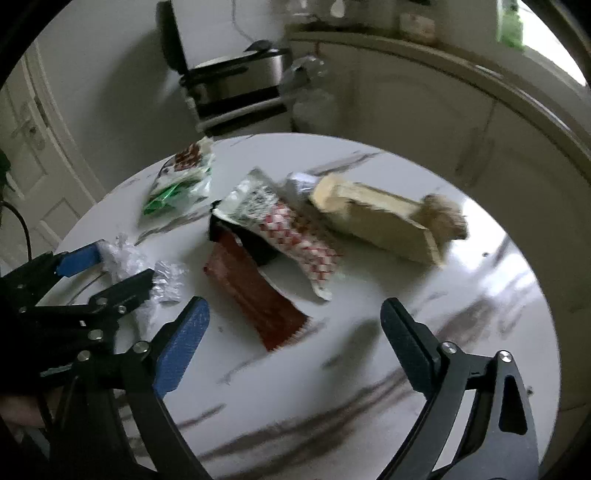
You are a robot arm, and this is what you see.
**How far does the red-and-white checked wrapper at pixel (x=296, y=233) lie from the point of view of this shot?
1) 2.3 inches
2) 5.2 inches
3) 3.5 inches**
2

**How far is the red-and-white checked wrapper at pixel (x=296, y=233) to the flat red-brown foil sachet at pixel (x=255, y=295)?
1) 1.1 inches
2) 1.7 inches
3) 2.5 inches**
2

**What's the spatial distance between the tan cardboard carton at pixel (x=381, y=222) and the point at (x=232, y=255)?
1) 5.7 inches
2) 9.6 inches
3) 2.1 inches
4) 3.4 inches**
4

